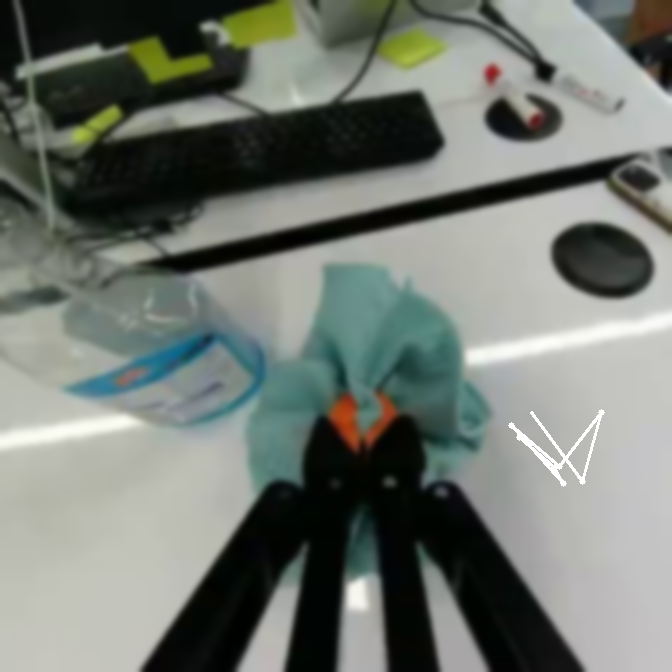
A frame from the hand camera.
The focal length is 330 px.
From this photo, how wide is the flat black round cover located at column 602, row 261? 9.3 centimeters
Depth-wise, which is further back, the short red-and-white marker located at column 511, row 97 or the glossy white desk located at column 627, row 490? the short red-and-white marker
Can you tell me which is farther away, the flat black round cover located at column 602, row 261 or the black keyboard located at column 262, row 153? the black keyboard
